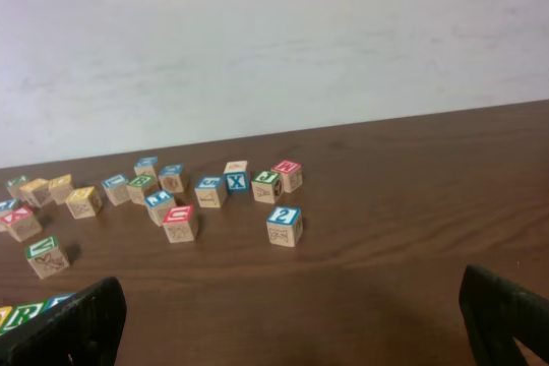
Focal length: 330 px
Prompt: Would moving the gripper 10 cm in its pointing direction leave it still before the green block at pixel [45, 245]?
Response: Yes

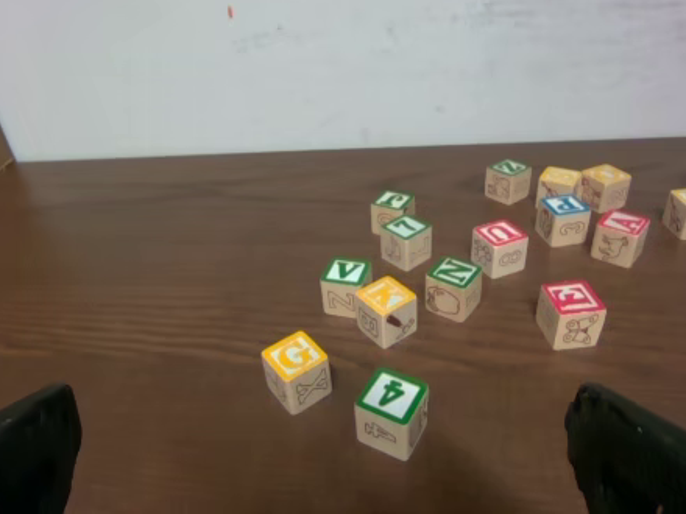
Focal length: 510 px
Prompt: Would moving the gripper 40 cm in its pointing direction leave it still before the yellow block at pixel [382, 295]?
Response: No

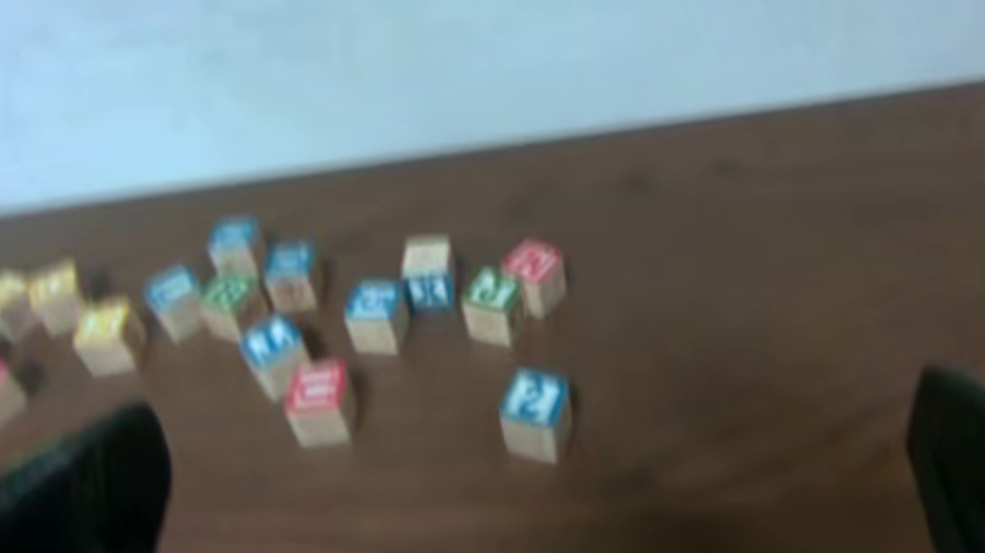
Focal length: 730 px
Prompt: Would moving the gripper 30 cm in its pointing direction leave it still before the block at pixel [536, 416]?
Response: No

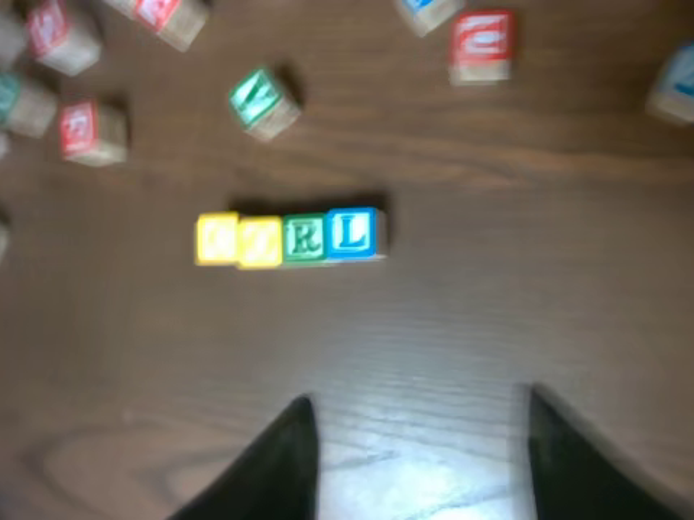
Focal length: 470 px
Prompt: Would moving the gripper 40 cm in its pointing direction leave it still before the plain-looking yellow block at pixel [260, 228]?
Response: No

